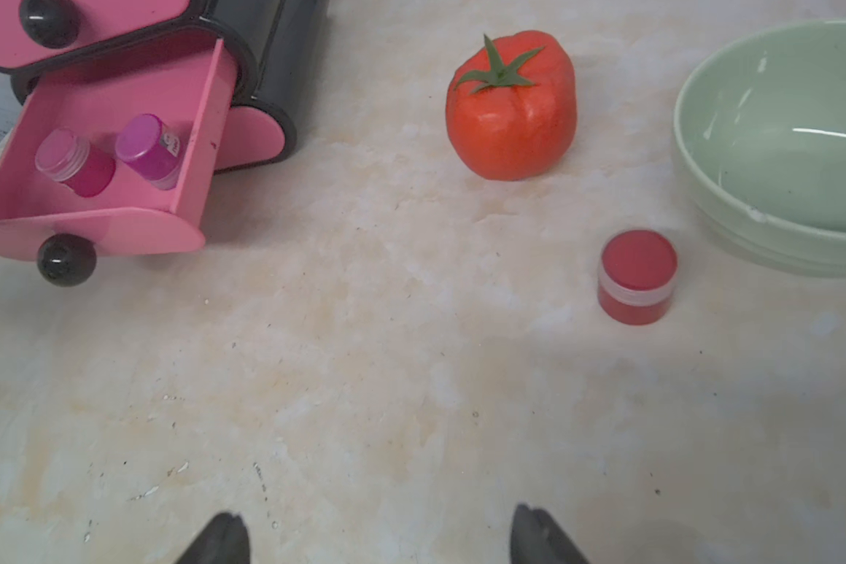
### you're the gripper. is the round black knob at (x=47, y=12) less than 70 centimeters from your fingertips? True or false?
True

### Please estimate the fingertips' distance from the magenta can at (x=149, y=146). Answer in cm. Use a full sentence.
Distance from the claw tips to the magenta can at (x=149, y=146) is estimated at 25.5 centimeters.

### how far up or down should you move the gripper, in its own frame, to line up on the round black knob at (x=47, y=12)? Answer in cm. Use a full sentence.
In the gripper's frame, the vertical correction needed to align with the round black knob at (x=47, y=12) is 7.0 centimeters up.

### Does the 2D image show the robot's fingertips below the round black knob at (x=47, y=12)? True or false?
True.

